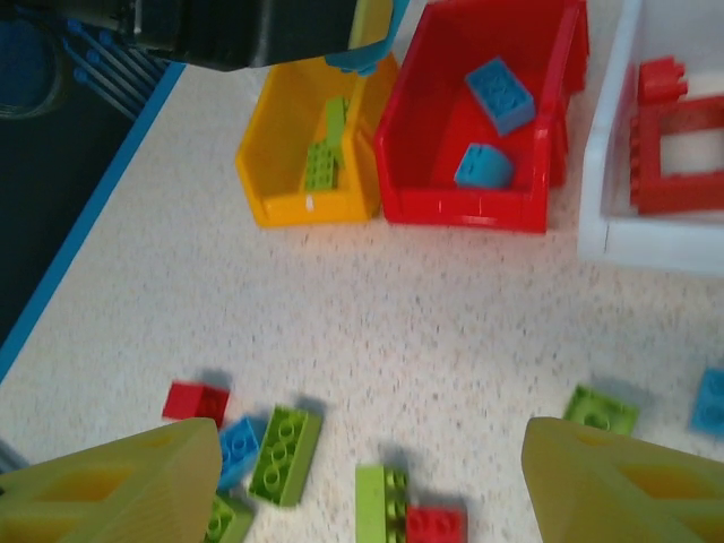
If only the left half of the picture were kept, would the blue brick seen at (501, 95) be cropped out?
Yes
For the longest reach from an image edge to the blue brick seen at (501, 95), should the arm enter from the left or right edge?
Left
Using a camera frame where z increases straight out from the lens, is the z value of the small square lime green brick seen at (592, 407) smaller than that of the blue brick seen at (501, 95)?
Yes
